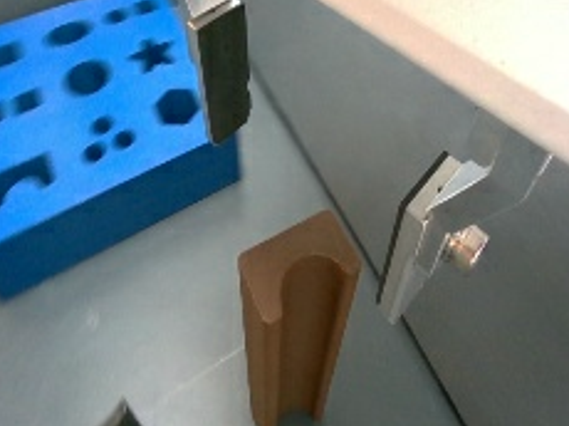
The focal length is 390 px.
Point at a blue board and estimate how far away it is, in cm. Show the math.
Location: (90, 127)
Endpoints: (23, 18), (122, 240)
Apparent size = sqrt((122 - 23)^2 + (240 - 18)^2) = 243 px
Real size ≈ 23.2 cm
Depth = focal length * real size / apparent size = 390 * 23.2 / 243 = 37.2 cm
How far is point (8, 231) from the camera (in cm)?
29.2
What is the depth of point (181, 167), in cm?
34.1
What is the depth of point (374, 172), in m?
0.346
